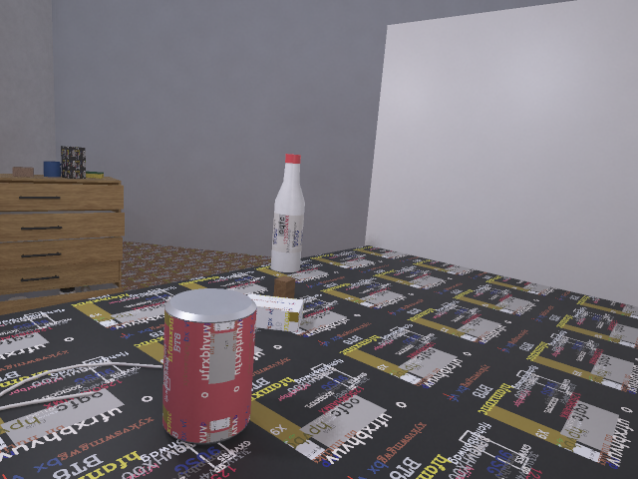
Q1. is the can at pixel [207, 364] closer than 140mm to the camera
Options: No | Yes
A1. No

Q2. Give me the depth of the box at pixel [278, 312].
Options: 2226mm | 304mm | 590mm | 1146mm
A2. 590mm

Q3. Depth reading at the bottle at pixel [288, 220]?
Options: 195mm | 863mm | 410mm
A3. 863mm

